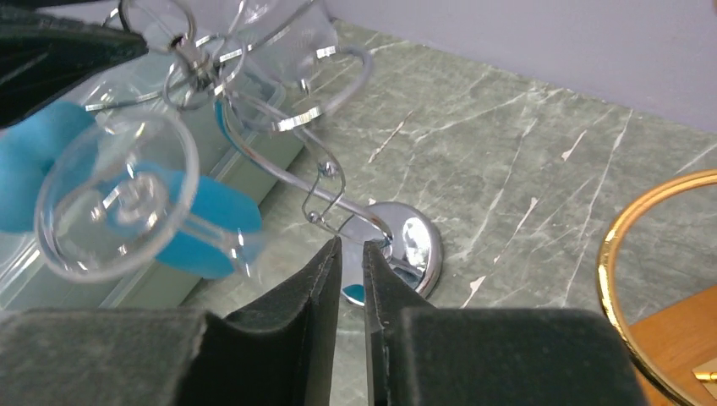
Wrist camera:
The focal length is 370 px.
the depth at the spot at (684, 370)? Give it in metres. 0.311 m or so.
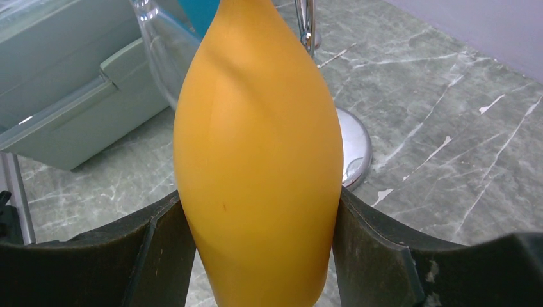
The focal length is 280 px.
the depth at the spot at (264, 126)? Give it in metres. 0.083 m or so.
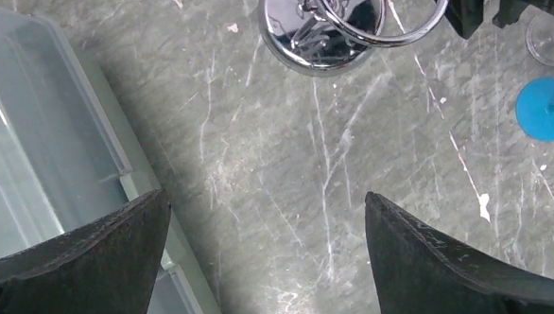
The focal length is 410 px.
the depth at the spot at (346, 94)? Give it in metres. 0.476 m or so.
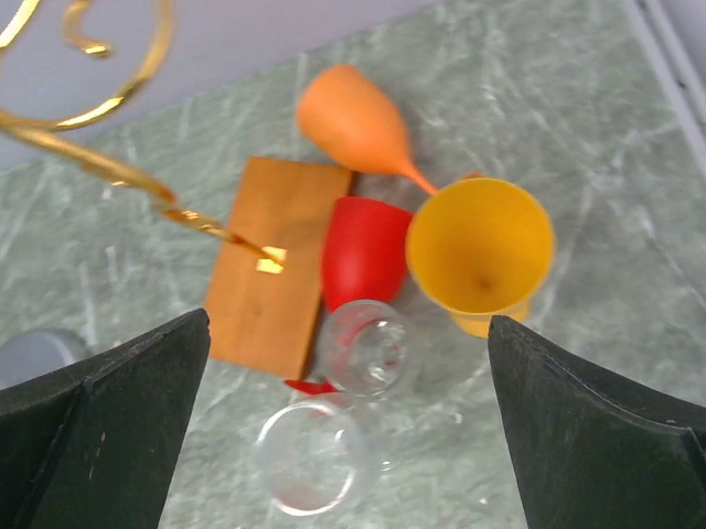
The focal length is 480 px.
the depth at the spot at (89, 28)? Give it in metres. 0.478 m or so.
